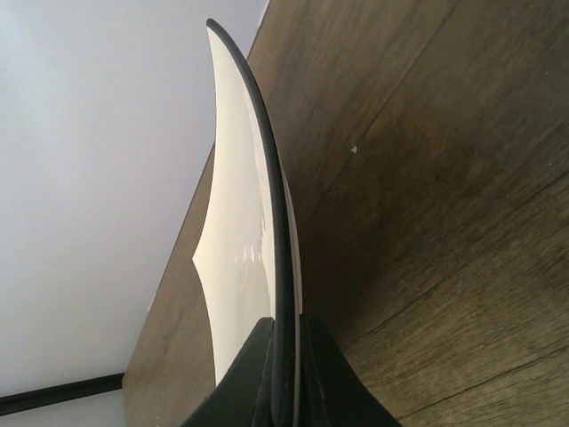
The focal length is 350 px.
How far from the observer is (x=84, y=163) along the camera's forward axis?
1.223ft

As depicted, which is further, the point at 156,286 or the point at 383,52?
the point at 156,286

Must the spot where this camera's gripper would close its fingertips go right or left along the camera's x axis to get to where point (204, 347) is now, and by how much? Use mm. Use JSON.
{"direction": "left", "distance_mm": 86}

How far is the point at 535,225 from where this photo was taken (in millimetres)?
118

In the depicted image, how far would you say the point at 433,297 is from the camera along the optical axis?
0.149 meters

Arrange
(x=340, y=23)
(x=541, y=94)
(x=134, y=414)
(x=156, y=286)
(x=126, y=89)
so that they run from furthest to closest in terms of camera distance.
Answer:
(x=134, y=414) > (x=156, y=286) > (x=126, y=89) > (x=340, y=23) > (x=541, y=94)

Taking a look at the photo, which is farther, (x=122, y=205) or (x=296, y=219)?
(x=122, y=205)

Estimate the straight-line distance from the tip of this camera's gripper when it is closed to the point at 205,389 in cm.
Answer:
31.9

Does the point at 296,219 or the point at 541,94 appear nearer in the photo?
the point at 541,94

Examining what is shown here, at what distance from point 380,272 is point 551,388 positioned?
0.078m

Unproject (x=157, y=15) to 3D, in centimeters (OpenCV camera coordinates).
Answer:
(-10.6, -16.8, 29.2)

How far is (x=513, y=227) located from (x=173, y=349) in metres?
0.447

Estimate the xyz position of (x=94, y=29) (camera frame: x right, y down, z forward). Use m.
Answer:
(-0.156, -0.152, 0.284)

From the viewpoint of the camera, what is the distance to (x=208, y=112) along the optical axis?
1.246ft

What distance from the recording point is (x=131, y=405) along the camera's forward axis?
0.690 m

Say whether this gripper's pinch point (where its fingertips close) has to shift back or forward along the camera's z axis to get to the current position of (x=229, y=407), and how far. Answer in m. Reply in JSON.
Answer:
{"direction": "back", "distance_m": 0.042}

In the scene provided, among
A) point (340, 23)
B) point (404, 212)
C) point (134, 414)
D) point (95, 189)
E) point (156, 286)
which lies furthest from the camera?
point (134, 414)

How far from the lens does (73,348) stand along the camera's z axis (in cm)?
65.7

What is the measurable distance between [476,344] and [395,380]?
0.048 metres

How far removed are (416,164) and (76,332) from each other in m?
0.678

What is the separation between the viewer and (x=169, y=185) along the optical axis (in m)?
0.439

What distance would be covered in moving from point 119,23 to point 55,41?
0.053 m

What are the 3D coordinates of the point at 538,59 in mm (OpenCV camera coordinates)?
(88, -53, 118)

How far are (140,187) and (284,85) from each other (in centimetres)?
25.3

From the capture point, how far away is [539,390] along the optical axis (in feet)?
0.378

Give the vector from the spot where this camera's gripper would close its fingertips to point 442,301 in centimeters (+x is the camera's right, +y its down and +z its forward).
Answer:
(6.6, 0.3, 5.0)

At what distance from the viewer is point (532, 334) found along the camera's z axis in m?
0.117
